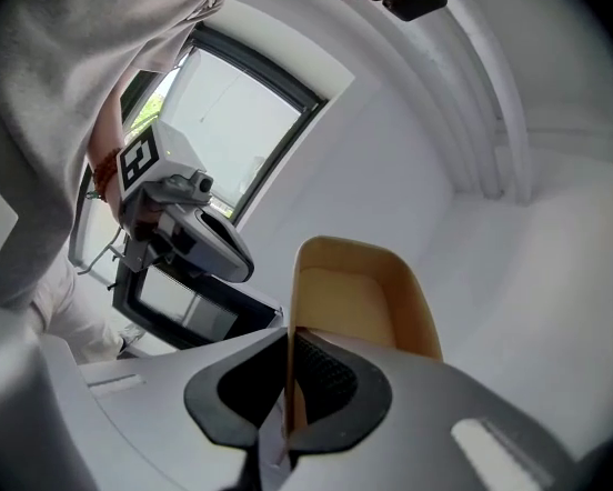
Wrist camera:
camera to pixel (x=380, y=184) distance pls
~759 millimeters

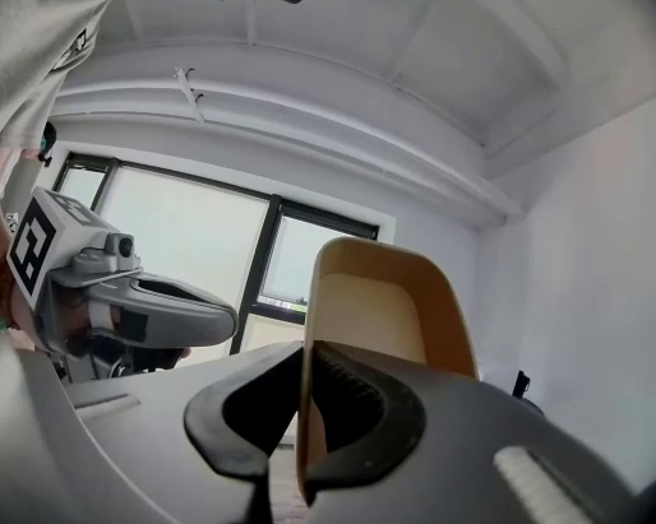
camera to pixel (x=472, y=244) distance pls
~1668 millimeters

